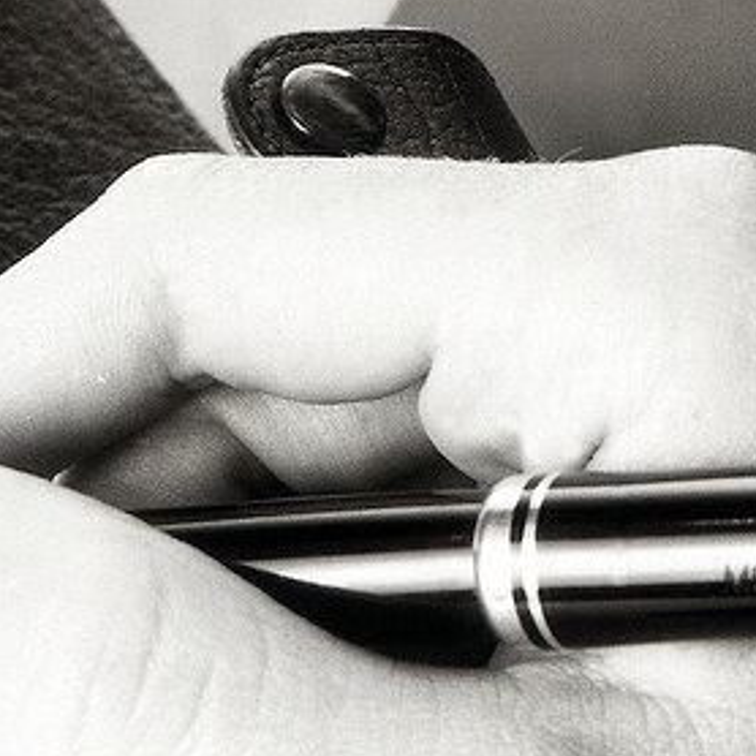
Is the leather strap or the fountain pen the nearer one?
the fountain pen

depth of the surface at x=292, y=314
349 mm

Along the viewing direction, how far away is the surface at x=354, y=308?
347 mm

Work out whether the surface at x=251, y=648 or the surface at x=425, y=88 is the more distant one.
the surface at x=425, y=88

